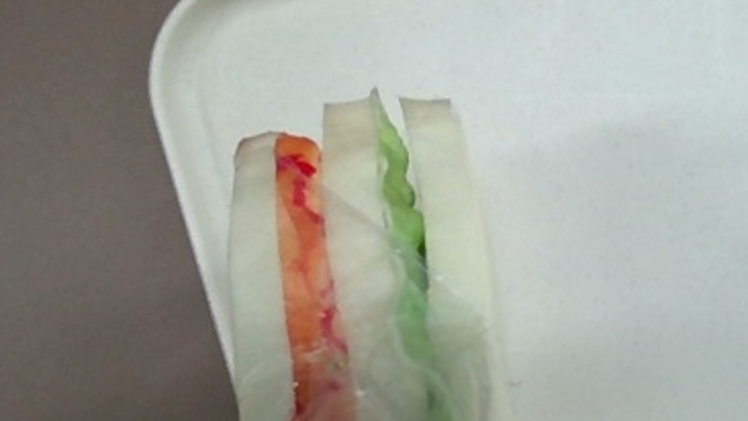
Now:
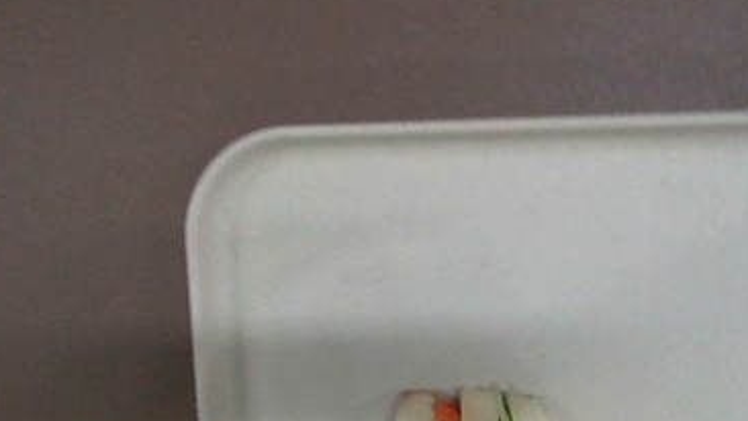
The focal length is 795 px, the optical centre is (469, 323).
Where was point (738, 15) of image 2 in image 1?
out of view
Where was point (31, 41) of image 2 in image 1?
out of view
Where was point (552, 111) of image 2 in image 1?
out of view
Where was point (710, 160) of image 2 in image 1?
out of view
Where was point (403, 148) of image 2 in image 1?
out of view
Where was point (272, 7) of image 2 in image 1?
out of view
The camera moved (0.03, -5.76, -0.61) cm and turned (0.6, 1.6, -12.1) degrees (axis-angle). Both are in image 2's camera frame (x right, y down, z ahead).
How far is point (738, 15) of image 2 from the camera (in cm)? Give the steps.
Match in image 1: out of view, so can't triangulate
Depth by eye ≈ 24.0 cm
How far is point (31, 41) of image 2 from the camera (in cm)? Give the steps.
Match in image 1: out of view, so can't triangulate
Depth by eye ≈ 25.8 cm
